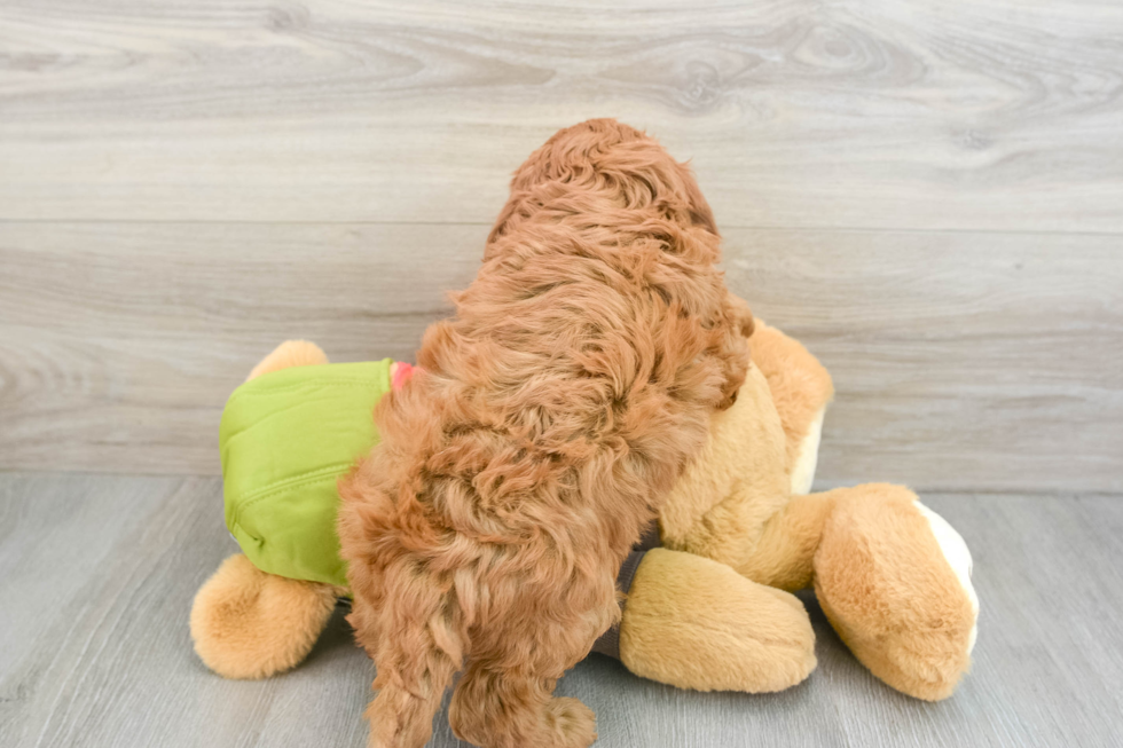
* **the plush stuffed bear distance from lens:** 516 millimetres
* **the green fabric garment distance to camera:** 511 millimetres
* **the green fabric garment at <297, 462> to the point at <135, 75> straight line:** 313 millimetres
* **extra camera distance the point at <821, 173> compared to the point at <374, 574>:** 220 millimetres
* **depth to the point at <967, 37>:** 607 millimetres
